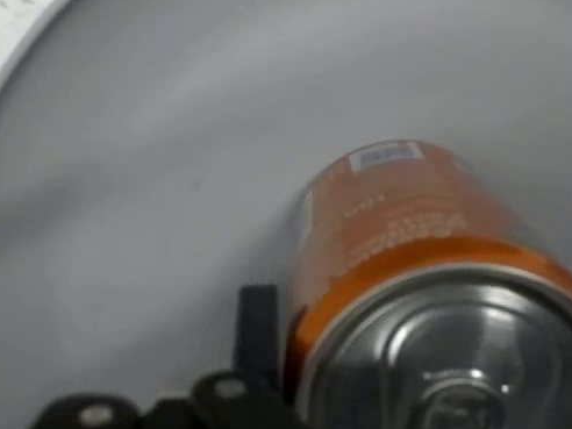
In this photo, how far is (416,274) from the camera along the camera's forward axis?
0.134 metres

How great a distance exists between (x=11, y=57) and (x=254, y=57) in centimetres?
6.1

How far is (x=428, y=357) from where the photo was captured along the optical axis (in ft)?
0.447

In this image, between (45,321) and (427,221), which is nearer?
(427,221)

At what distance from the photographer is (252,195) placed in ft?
0.760

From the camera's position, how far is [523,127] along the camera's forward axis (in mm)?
227

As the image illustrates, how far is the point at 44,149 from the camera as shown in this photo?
0.738 ft

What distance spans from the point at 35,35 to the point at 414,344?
5.08 inches

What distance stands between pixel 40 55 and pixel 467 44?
0.109m

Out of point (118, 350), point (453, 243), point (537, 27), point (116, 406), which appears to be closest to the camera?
point (116, 406)

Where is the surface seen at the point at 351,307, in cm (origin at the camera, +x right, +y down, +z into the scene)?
(1.0, 1.5, 13.5)

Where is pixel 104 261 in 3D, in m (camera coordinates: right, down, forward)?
(-0.051, 0.013, 0.235)

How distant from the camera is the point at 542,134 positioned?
0.228 metres

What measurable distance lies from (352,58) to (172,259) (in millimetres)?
73

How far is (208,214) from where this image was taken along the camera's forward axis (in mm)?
233

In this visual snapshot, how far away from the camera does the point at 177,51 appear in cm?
22.1

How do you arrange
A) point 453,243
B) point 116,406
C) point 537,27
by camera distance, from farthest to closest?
point 537,27 > point 453,243 > point 116,406

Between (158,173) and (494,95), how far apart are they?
9.1 centimetres

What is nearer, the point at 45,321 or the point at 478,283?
the point at 478,283

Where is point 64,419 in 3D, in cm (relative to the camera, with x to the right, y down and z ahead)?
(-3.0, 2.8, 11.3)

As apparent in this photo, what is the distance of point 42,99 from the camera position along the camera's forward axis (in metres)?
0.221
